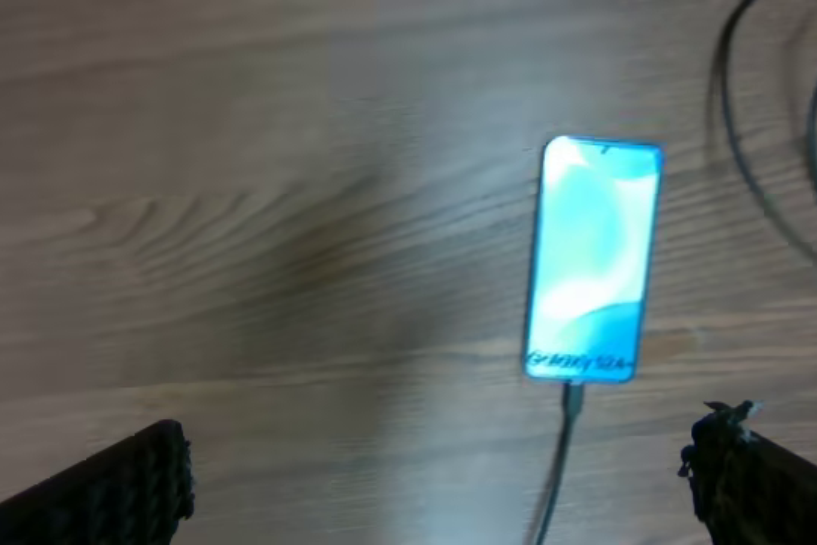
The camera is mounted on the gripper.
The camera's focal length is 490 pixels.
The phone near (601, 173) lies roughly 10.4 inches from the fingertips.
